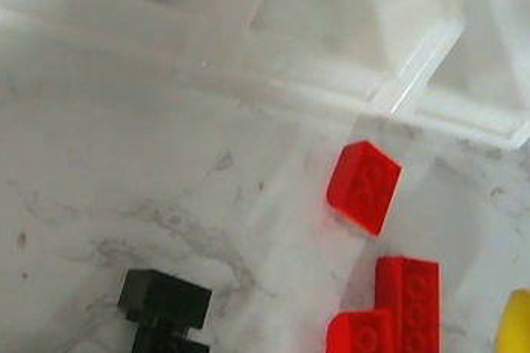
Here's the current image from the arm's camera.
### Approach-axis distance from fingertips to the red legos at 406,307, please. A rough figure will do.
184 mm more.

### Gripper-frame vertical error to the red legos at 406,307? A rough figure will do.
You'd move 187 mm down.

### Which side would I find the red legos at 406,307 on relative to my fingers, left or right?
For the red legos at 406,307, it's right.

